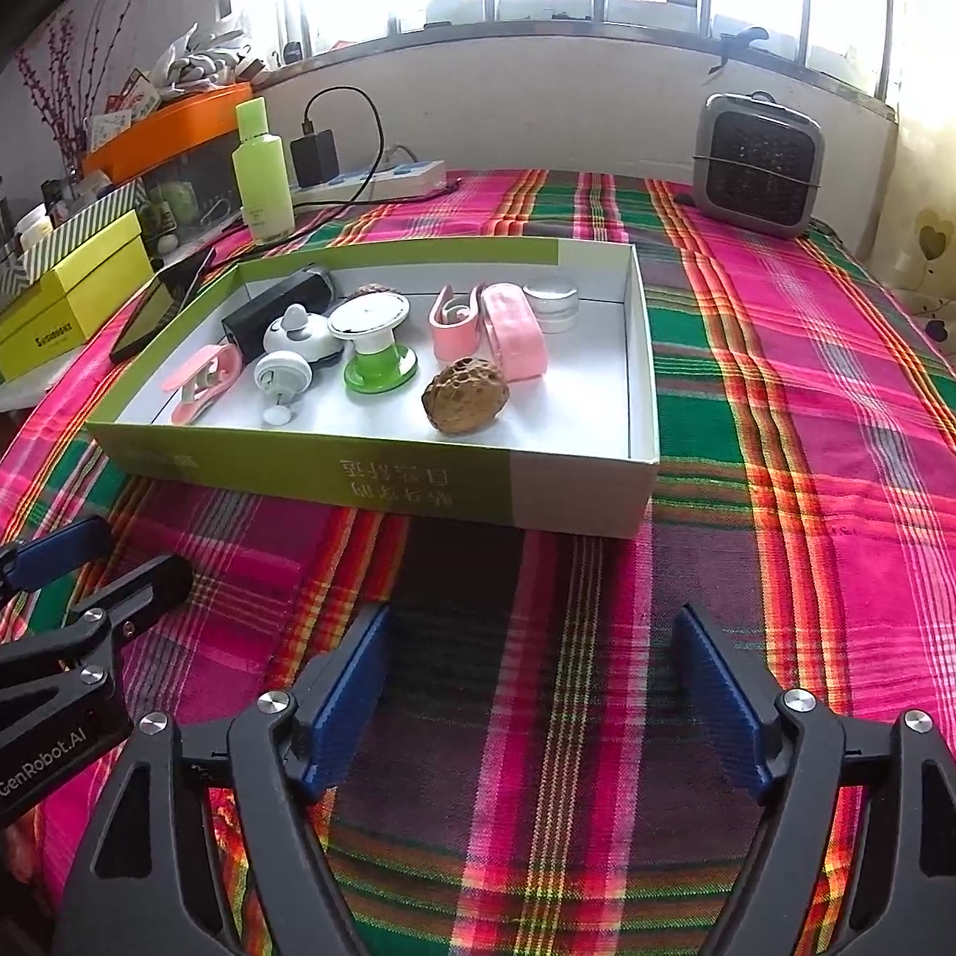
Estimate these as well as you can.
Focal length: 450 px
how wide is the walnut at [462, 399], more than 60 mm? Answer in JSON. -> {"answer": false}
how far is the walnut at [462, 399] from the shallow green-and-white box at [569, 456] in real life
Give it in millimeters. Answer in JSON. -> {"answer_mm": 52}
